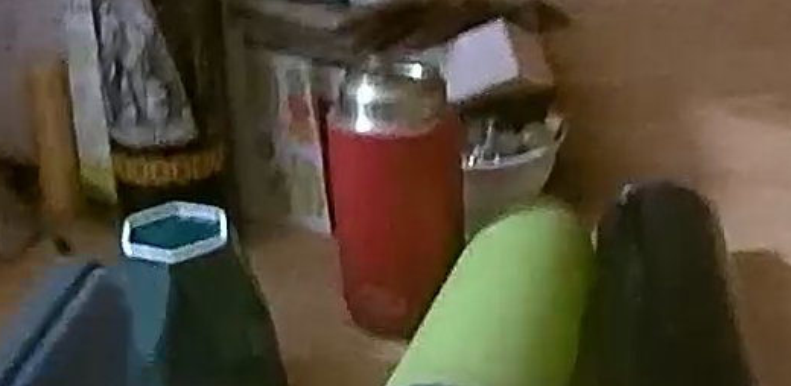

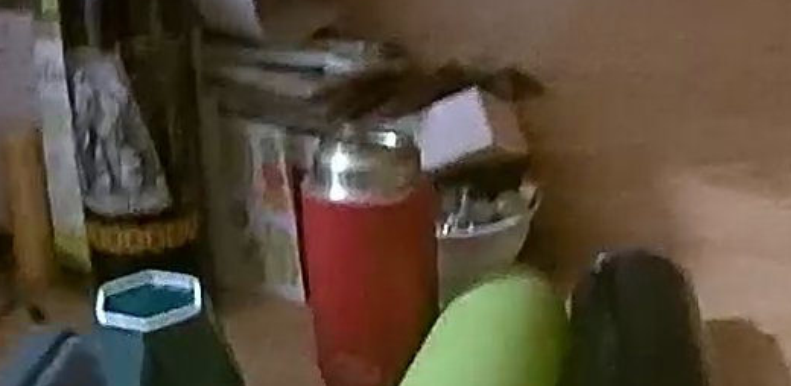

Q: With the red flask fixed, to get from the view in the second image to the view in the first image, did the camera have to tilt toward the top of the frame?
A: no
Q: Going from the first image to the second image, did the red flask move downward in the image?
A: yes
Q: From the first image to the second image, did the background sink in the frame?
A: yes
